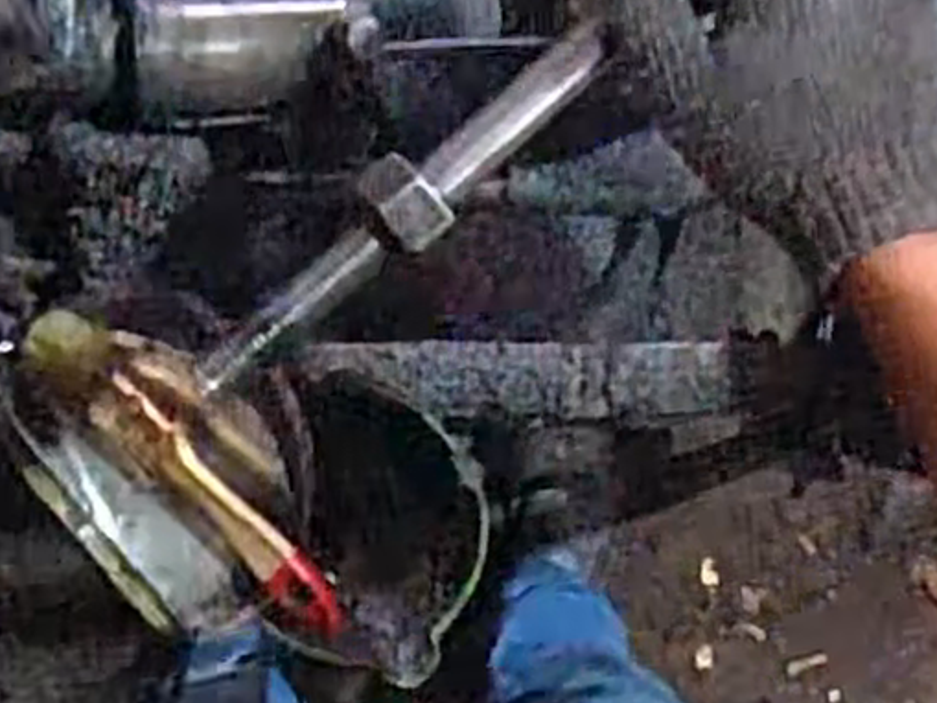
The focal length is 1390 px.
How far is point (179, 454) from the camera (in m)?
0.576
